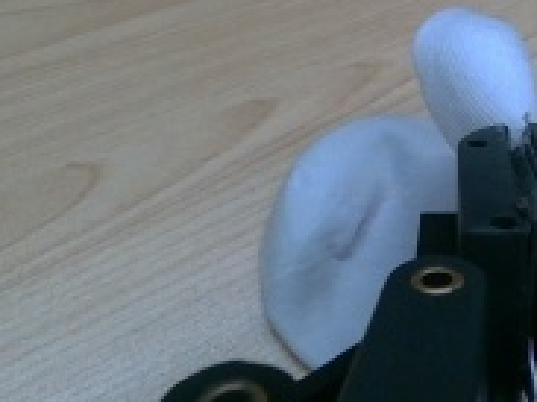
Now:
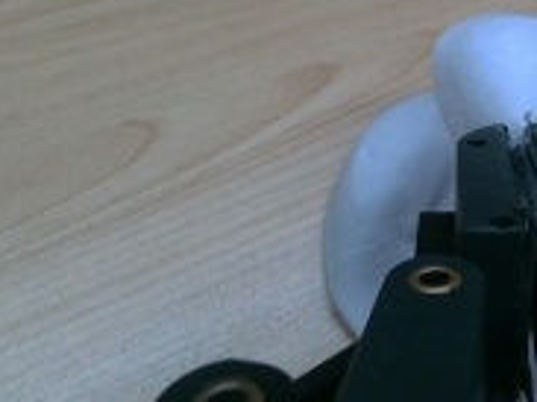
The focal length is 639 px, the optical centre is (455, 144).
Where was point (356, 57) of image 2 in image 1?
[292, 91]
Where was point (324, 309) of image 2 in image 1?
[263, 335]
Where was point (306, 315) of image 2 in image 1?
[246, 341]
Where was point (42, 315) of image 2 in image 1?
out of view
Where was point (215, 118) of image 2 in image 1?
[156, 158]
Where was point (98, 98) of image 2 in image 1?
[41, 143]
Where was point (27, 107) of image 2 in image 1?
out of view
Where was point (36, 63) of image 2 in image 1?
out of view
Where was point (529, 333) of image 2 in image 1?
on the gripper
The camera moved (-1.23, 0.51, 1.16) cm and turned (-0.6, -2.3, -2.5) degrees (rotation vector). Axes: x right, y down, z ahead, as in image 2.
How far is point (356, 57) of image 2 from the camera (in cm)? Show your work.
Same point in image 1: (292, 91)
Lens distortion: small
With the camera's turn undone = (292, 91) rotated by (0.6, 2.3, 2.5) degrees = (321, 78)
Shift in x = 321 - 356 = -35 px
Pixels from centre = 321 - 455 = -134 px
Depth = (focal length * move right - pixels from centre * move ahead) / shift = (639 * (-1.23) - (-134) * 1.16) / (-35) = (-785.97 - (-155.44)) / (-35) = -630.53 / (-35) = 18.0 cm
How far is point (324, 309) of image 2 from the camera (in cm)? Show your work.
Same point in image 1: (263, 335)
Lens distortion: small
With the camera's turn undone = (263, 335) rotated by (0.6, 2.3, 2.5) degrees = (283, 318)
Shift in x = 283 - 324 = -41 px
Pixels from centre = 283 - 455 = -172 px
Depth = (focal length * move right - pixels from centre * move ahead) / shift = (639 * (-1.23) - (-172) * 1.16) / (-41) = (-785.97 - (-199.52)) / (-41) = -586.45 / (-41) = 14.3 cm
